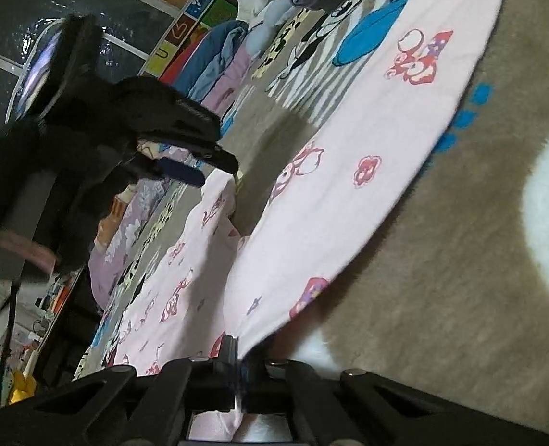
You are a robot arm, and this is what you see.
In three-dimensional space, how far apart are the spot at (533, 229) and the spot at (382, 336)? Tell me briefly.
Straight line: 0.046 metres.
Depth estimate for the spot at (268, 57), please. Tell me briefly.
0.718 metres or so.
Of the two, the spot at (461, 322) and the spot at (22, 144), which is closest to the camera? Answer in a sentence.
The nearer one is the spot at (461, 322).
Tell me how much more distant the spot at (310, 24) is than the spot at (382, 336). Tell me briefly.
Roughly 0.391 metres.
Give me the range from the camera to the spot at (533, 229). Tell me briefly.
Estimated at 0.062 metres.
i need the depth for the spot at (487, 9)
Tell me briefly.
Maybe 0.105 metres.
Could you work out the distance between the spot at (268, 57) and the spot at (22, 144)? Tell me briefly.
Just about 0.666 metres.
